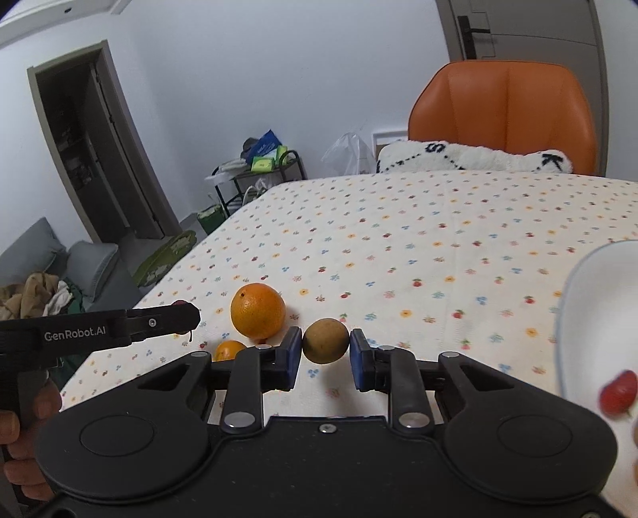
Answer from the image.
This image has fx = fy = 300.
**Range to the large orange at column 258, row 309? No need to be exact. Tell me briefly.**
Looks like 0.20 meters.

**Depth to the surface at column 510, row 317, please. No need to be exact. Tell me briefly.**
0.17 meters.

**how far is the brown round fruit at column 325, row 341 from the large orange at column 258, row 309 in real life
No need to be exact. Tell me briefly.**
Looks like 0.08 meters.

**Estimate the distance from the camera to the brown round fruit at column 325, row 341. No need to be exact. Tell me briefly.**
Roughly 0.13 meters from the viewpoint.

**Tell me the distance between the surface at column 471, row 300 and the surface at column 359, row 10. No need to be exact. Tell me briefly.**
I'd say 1.62 meters.

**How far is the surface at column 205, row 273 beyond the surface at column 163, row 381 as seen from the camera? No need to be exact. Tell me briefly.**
0.25 meters, approximately.

